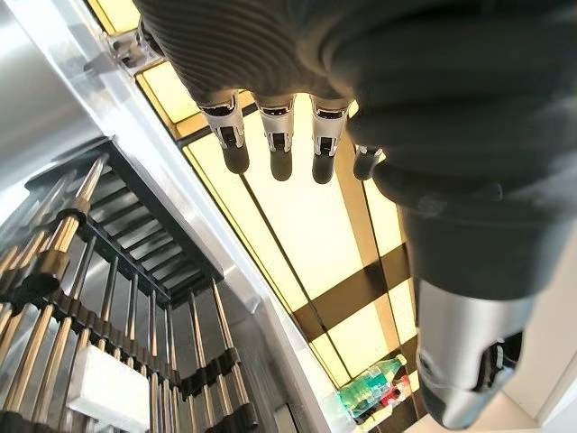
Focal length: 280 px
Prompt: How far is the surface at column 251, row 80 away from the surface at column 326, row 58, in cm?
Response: 3.1cm

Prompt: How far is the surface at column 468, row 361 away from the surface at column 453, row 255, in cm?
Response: 3.4cm

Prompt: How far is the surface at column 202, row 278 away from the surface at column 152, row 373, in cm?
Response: 13.6cm

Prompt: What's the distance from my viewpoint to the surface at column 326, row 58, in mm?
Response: 63mm

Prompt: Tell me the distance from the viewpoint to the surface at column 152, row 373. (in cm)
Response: 28.0cm

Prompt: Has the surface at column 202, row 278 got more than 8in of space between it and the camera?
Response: Yes

